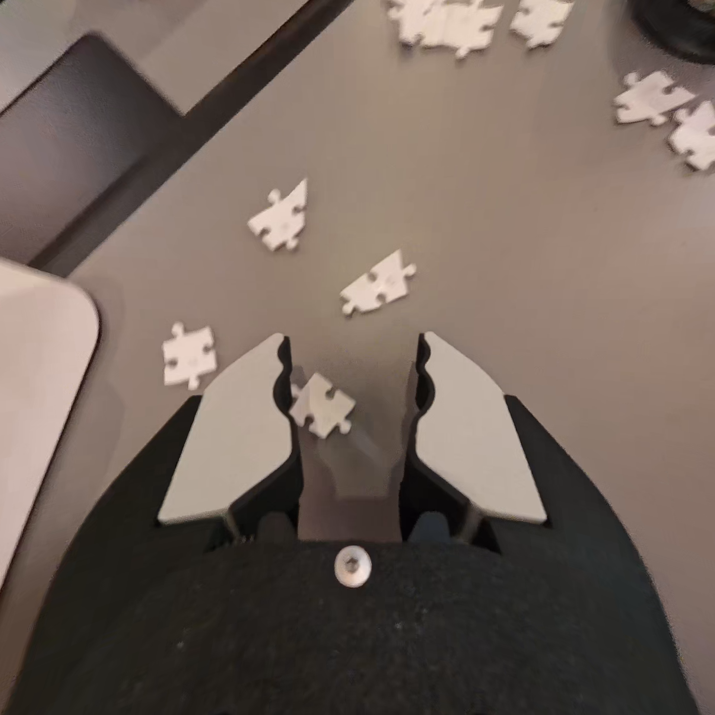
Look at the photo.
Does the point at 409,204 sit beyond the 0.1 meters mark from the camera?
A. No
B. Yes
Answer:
B
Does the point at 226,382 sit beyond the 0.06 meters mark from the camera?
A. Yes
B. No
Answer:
A
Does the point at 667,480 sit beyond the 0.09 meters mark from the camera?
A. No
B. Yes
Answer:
B
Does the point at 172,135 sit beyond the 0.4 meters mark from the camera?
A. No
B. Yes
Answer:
A
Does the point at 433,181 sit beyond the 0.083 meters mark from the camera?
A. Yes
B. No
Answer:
A
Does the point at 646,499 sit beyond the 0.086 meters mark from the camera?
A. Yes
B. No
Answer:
A
